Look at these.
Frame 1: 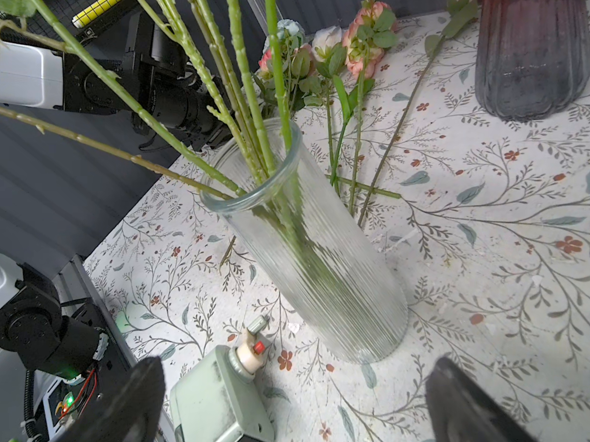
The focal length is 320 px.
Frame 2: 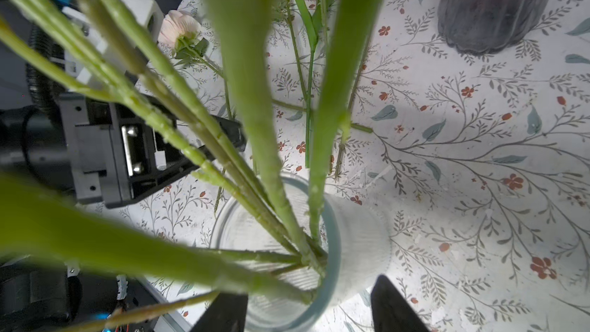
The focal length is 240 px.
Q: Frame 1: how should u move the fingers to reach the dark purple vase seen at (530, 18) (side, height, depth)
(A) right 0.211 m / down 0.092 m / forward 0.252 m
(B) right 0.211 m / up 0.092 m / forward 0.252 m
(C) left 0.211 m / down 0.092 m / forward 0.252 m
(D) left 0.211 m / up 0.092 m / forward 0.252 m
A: (B) right 0.211 m / up 0.092 m / forward 0.252 m
